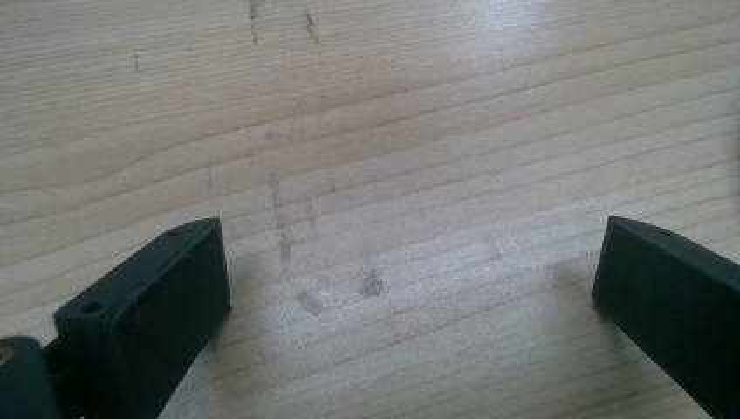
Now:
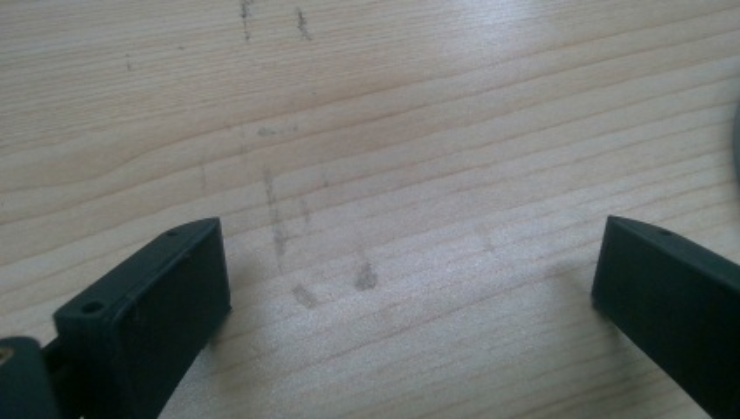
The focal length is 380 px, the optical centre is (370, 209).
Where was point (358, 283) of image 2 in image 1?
[364, 290]
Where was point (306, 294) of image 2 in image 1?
[311, 299]
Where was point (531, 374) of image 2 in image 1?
[537, 386]
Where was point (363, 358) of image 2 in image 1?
[368, 366]
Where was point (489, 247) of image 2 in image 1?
[496, 255]
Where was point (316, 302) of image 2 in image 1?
[321, 308]
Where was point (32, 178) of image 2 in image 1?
[39, 178]
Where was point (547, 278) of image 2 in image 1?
[554, 288]
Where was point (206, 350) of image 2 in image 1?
[209, 353]
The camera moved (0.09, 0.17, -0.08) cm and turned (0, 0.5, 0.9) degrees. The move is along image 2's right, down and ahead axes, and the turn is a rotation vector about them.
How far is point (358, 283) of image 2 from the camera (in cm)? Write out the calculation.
Same point in image 1: (364, 290)
Lens distortion: small
Corrected for the turn = (364, 290) rotated by (0, -0.5, -0.9) degrees = (362, 290)
Shift in y = 290 - 283 = 7 px, too small to triangulate
Depth ~ 10.0 cm
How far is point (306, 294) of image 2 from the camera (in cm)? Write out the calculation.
Same point in image 1: (311, 299)
Lens distortion: small
Corrected for the turn = (311, 299) rotated by (0, -0.5, -0.9) degrees = (309, 300)
Shift in y = 300 - 294 = 6 px, too small to triangulate
Depth ~ 9.8 cm
